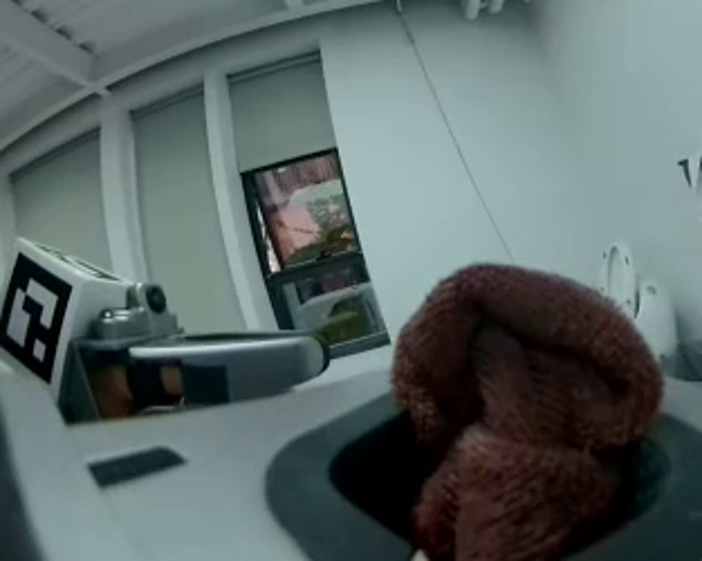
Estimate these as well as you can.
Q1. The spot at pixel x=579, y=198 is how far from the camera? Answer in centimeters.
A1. about 177.9 cm

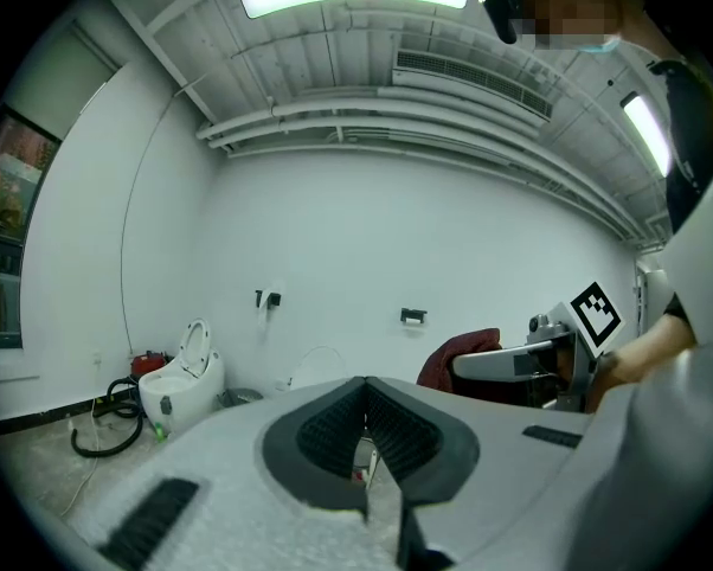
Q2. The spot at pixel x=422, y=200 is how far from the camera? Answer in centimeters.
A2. about 138.5 cm

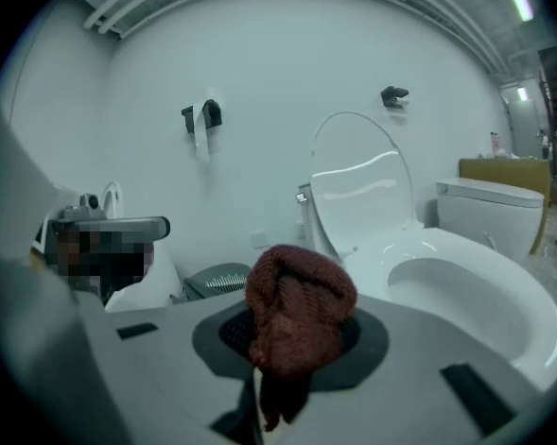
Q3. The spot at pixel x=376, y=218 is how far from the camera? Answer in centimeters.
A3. about 37.2 cm

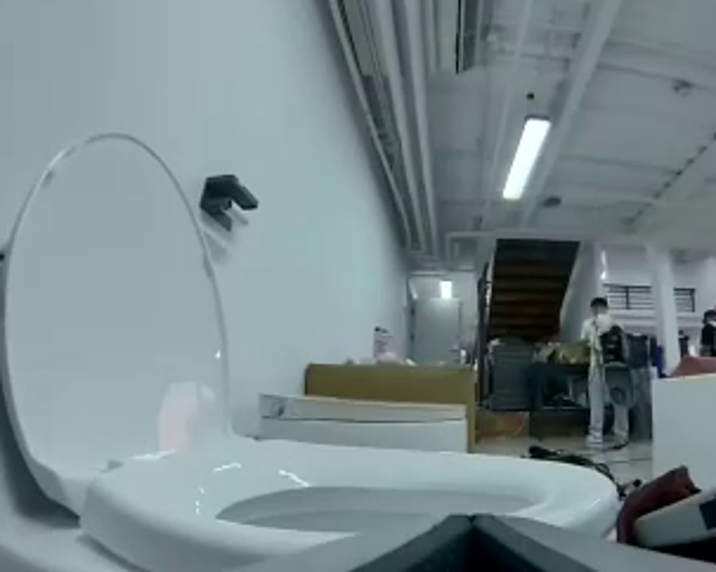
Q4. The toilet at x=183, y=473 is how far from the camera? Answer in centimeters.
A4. about 30.4 cm

